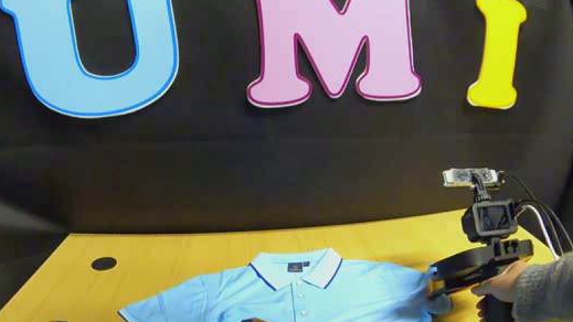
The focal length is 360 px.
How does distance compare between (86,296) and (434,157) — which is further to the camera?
(434,157)

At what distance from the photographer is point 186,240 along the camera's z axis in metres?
0.724

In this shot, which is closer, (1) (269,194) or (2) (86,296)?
(2) (86,296)

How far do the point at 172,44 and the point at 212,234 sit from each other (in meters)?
0.458

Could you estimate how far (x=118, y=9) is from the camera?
19.37 inches

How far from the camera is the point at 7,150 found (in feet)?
1.721

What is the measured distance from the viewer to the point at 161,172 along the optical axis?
2.079ft

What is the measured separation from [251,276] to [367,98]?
42.7 cm

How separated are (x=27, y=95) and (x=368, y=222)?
77.9cm

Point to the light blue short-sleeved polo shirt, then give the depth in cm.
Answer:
[299, 309], 51.4 cm

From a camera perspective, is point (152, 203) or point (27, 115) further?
point (152, 203)

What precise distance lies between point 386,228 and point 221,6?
0.613 metres

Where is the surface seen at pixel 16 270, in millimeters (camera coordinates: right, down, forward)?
(-610, 307, 610)

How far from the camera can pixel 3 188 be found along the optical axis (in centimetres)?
55.3

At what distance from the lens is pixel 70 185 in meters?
0.605

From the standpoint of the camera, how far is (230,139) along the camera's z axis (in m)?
0.633

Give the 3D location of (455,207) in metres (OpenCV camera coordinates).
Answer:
(0.448, 0.126, 0.832)

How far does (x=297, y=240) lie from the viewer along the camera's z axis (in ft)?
2.410
